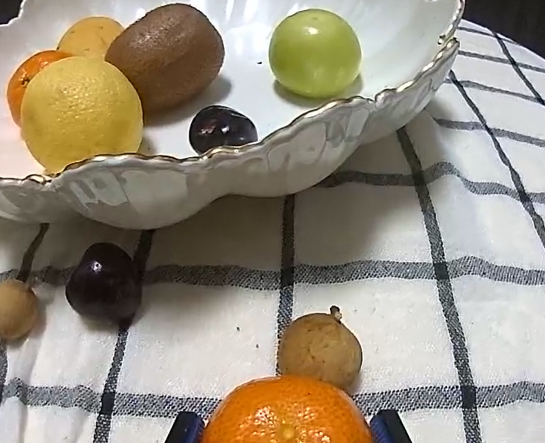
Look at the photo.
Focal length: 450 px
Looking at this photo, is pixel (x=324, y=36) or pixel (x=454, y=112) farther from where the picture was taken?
pixel (x=454, y=112)
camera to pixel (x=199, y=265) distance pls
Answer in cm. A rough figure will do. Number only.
17
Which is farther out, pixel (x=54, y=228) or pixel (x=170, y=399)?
pixel (x=54, y=228)
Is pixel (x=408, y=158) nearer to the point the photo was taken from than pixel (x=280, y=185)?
No
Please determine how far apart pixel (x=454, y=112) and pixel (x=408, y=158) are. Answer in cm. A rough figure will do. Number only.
6
